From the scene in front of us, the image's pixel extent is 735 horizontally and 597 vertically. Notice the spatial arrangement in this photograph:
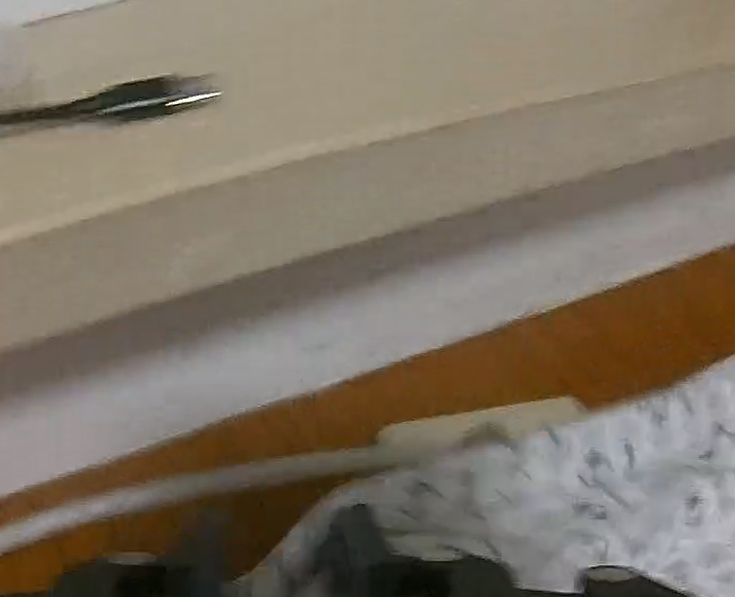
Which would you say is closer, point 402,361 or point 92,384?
point 92,384

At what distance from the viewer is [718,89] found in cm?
20.9

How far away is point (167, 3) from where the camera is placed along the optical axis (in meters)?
0.238

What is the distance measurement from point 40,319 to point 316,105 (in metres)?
0.078

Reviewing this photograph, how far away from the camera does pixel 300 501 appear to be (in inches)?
8.85

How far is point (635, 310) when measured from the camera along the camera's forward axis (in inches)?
11.64

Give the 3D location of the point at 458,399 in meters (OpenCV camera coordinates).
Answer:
(0.030, 0.033, 0.260)

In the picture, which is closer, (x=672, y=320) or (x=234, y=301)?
(x=234, y=301)

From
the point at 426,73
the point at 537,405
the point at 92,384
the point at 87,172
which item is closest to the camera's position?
the point at 87,172

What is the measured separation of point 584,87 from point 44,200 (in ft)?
0.424

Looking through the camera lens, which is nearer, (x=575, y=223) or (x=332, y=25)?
(x=332, y=25)

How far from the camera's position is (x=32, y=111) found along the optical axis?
16.8 cm

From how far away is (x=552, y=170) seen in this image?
0.197 meters

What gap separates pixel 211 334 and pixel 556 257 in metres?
0.128

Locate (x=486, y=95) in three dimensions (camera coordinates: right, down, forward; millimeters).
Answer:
(29, -48, 182)

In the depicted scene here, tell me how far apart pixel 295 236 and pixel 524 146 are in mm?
61

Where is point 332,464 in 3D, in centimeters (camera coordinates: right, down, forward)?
(-1.0, 5.0, 23.5)

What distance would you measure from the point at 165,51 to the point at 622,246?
0.185 m

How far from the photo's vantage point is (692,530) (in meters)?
0.209

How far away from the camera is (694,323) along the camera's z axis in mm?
290

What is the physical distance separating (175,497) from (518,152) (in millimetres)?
138

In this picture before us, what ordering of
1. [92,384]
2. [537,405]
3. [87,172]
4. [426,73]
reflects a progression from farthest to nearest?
[537,405], [92,384], [426,73], [87,172]

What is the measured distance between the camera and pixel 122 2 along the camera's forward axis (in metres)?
0.241
